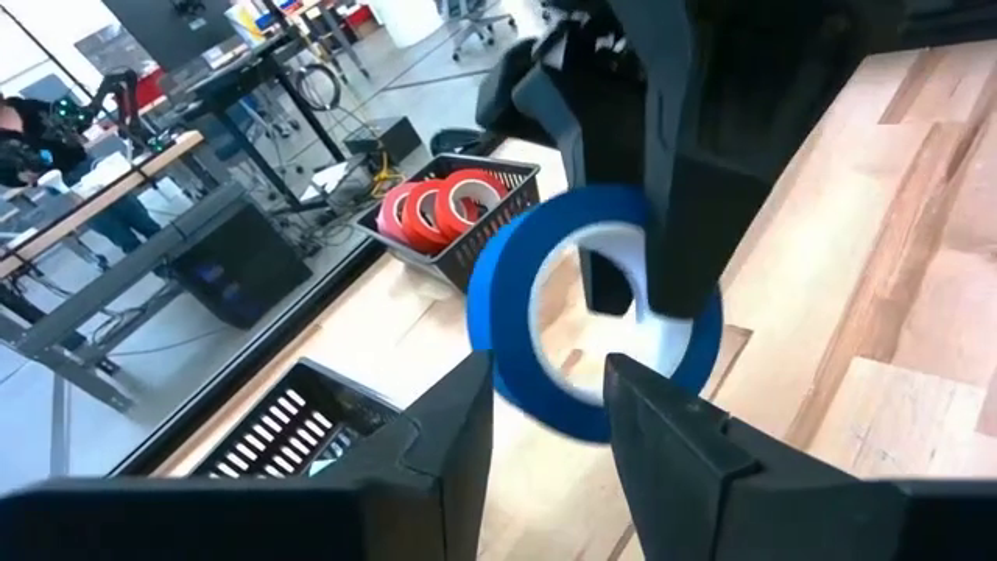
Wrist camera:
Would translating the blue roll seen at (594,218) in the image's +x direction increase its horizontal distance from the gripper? yes
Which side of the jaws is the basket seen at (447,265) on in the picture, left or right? left
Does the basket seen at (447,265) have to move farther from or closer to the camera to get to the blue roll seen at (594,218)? closer
